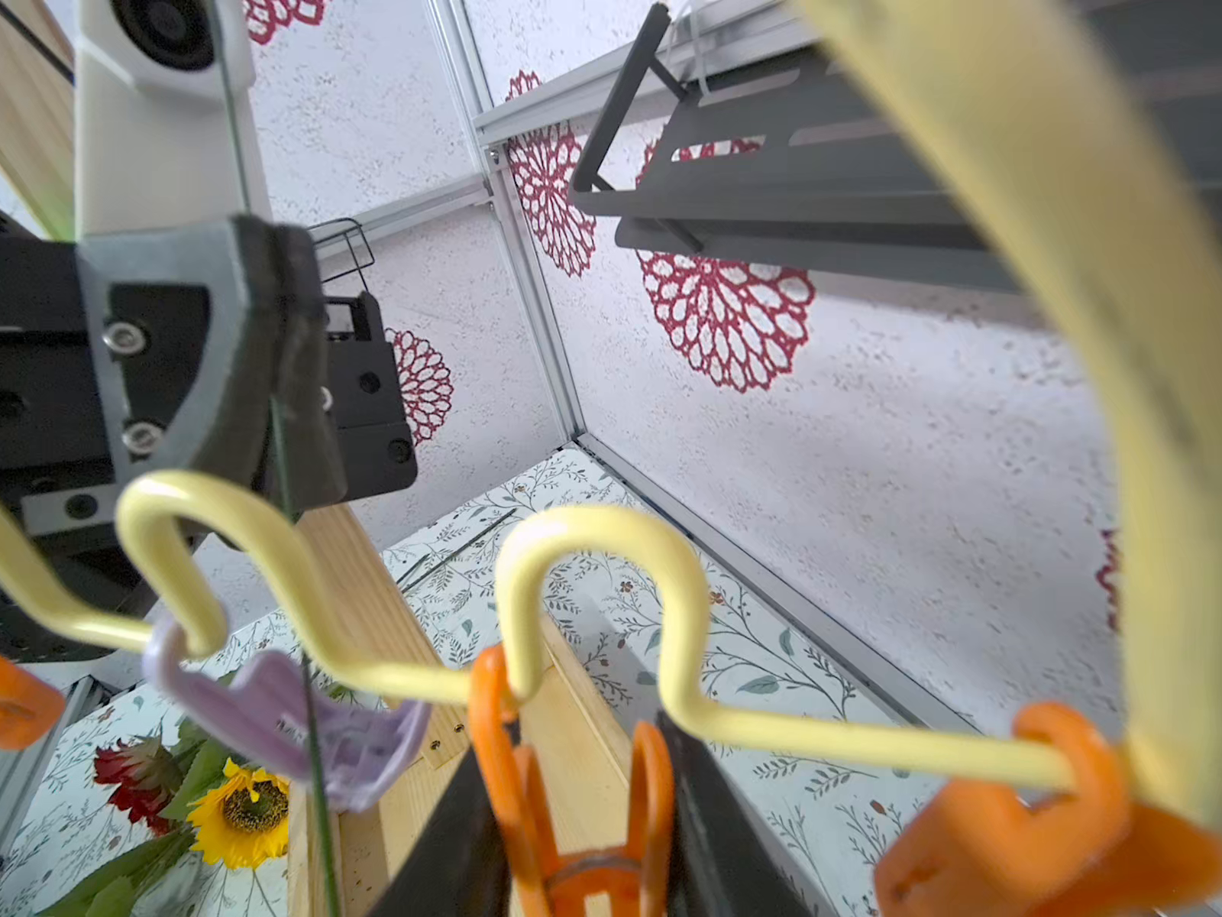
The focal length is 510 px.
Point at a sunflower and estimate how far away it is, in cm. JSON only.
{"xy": [237, 816], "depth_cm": 42.0}
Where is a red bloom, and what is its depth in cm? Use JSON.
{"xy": [136, 766], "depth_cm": 45.1}
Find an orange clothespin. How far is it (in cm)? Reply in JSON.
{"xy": [625, 870], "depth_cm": 7.7}
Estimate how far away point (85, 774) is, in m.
0.544
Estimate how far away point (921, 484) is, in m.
0.335
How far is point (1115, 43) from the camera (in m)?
0.144
